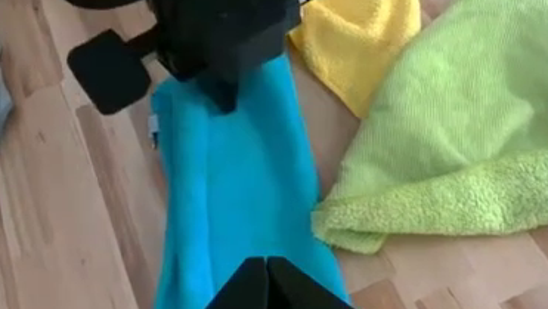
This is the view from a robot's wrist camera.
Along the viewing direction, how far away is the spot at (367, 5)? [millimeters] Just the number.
401
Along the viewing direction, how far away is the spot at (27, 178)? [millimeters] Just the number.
392
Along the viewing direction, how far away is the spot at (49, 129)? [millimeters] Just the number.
414
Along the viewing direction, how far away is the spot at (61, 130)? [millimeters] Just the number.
412
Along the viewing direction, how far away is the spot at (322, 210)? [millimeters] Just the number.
326
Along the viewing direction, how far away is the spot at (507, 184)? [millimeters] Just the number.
329
